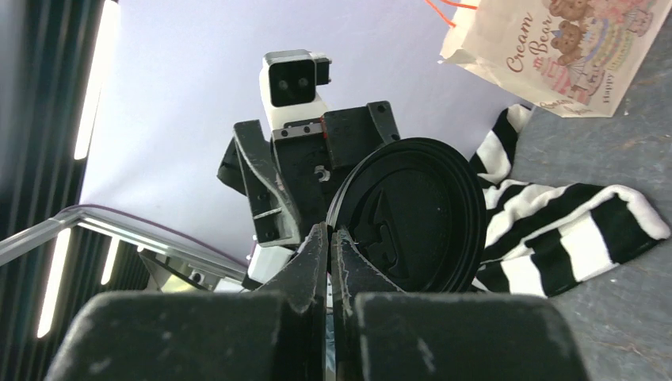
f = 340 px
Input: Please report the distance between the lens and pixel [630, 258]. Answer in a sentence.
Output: The depth is 423 mm.
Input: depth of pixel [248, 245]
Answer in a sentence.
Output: It's about 918 mm away.
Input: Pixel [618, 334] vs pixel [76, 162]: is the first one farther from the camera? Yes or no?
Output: no
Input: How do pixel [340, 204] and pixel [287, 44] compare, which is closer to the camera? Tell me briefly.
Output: Pixel [340, 204], by the look of it.
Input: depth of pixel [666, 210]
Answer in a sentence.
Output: Its depth is about 409 mm.
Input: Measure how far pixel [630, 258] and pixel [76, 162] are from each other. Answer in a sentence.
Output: My estimate is 2812 mm.
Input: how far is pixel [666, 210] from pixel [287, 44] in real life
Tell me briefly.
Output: Approximately 715 mm.
